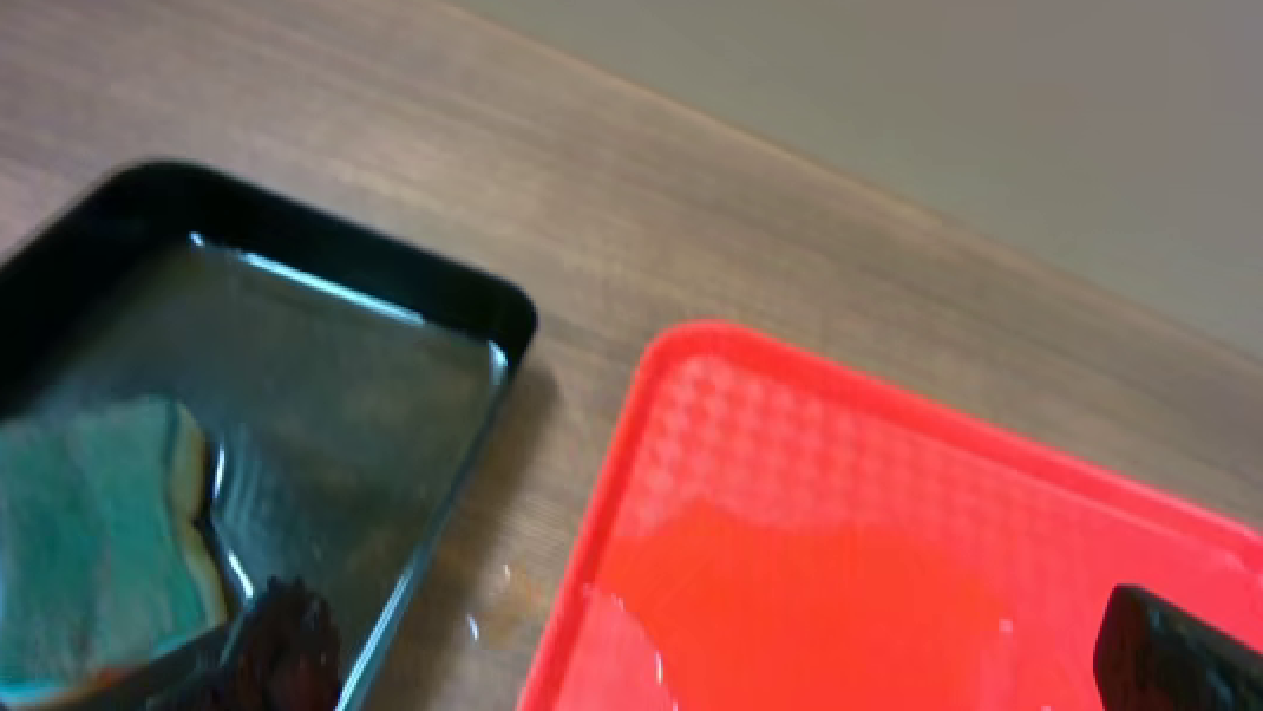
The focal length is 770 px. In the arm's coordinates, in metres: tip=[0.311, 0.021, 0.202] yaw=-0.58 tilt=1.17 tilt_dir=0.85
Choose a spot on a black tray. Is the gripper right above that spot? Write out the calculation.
Black tray: pixel (199, 294)
Going straight down, the gripper lands: below the image
Error right in the image ≈ -0.171 m
Error up in the image ≈ 0.199 m
Image right, in the arm's axes = (cos(yaw), sin(yaw)) = (cos(-0.58), sin(-0.58)) = (0.836, -0.548)
Image up, in the arm's axes = (-sin(yaw), cos(yaw)) = (0.548, 0.836)
Move = error right × image right + error up × image up = -0.171 × (0.836, -0.548) + 0.199 × (0.548, 0.836) = (-0.034, 0.260) m
Target = tip + move = (0.311, 0.021) + (-0.034, 0.260) = (0.277, 0.281) m
Distance to move = √((-0.034)² + 0.260²) = 0.262 m
Lined up (within 0.02 m)? 0.262 ≥ 0.02, so no
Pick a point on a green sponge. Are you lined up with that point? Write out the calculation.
Green sponge: pixel (97, 475)
Going straight down, the gripper lands: below the image
Error right in the image ≈ -0.157 m
Error up in the image ≈ 0.095 m
Image right, in the arm's axes = (cos(yaw), sin(yaw)) = (cos(-0.58), sin(-0.58)) = (0.836, -0.548)
Image up, in the arm's axes = (-sin(yaw), cos(yaw)) = (0.548, 0.836)
Move = error right × image right + error up × image up = -0.157 × (0.836, -0.548) + 0.095 × (0.548, 0.836) = (-0.079, 0.165) m
Target = tip + move = (0.311, 0.021) + (-0.079, 0.165) = (0.232, 0.186) m
Distance to move = √((-0.079)² + 0.165²) = 0.183 m
Lined up (within 0.02 m)? 0.183 ≥ 0.02, so no
